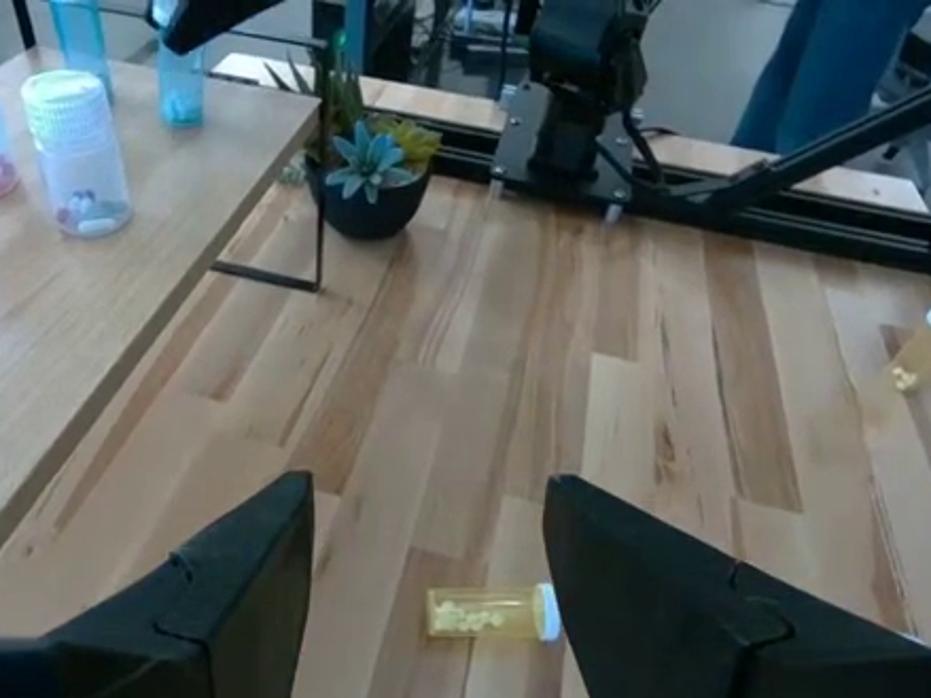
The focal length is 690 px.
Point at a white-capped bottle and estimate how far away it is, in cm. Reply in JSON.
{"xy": [66, 105], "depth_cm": 27.7}
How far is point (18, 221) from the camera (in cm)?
31.2
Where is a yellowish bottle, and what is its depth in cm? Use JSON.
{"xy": [505, 612], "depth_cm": 35.5}
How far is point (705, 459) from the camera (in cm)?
43.6
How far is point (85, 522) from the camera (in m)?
0.38
